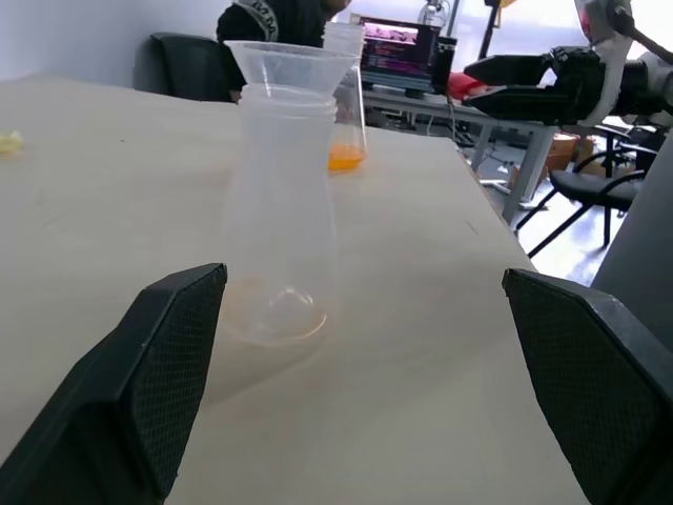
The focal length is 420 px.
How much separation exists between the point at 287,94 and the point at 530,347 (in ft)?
0.429

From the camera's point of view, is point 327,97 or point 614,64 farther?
point 614,64

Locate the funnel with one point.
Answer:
(291, 64)

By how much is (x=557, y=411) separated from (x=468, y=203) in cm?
42.8

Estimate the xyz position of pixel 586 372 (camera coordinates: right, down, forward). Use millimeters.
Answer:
(42, 20, 69)

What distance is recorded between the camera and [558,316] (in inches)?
3.08

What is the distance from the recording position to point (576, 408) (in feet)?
0.233

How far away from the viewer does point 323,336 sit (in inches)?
9.08

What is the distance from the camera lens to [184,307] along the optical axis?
74 mm

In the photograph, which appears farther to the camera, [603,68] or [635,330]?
[603,68]

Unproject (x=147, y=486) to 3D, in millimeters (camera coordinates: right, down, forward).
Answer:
(-29, 36, 63)

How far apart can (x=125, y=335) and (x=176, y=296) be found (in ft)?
0.037

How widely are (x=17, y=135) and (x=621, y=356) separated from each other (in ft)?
1.886

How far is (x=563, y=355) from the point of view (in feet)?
0.248

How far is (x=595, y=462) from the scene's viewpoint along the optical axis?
0.067 meters

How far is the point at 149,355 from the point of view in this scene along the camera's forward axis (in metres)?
0.062

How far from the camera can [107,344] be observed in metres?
0.062
